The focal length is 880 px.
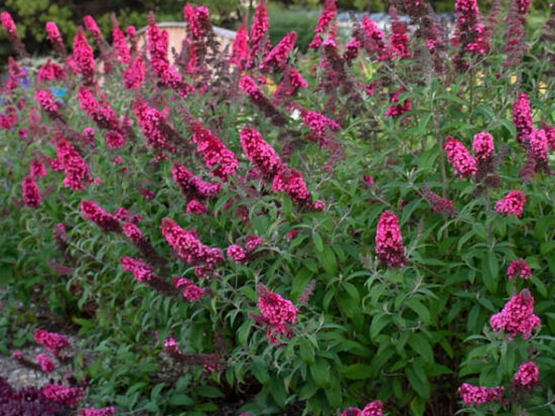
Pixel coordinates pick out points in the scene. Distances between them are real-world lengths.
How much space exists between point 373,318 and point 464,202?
516 millimetres

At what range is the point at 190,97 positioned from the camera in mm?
3767

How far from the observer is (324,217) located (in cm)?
268

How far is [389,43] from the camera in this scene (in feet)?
11.2

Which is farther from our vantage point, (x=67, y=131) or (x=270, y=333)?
(x=67, y=131)

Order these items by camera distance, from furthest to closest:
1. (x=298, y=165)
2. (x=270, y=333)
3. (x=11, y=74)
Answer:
(x=11, y=74)
(x=298, y=165)
(x=270, y=333)

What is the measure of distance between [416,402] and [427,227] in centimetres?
61

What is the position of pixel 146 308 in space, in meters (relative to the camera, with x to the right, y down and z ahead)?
(-0.54, 0.42, 3.65)

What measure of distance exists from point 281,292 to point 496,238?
74 cm

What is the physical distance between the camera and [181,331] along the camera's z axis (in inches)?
137

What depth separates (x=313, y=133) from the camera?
10.4 ft

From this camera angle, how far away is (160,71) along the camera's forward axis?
3.53 meters

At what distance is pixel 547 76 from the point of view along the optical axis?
330 cm

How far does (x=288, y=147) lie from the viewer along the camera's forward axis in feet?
10.4

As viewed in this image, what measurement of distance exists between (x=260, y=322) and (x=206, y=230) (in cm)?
92

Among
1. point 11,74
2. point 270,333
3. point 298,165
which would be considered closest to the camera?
point 270,333

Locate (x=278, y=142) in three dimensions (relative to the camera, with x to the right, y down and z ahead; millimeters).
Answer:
(4, -260, 3497)

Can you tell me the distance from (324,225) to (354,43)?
952mm

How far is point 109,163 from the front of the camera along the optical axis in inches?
154

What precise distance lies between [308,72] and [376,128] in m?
2.10

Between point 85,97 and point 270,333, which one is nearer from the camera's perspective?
point 270,333

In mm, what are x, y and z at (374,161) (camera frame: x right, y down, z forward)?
(319, -153, 2920)

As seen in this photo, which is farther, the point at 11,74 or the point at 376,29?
the point at 11,74
